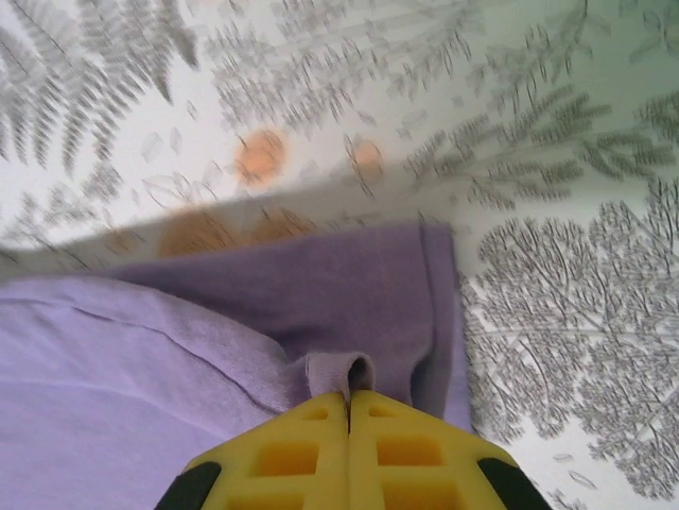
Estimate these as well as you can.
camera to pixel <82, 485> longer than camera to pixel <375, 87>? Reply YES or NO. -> YES
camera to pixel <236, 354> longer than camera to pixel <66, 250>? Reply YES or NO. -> NO
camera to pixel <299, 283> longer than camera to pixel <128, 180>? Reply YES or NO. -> NO
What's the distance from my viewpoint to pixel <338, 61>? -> 6.3 inches
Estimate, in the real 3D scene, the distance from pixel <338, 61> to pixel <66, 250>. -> 6.4 inches
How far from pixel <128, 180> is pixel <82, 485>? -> 6.3 inches
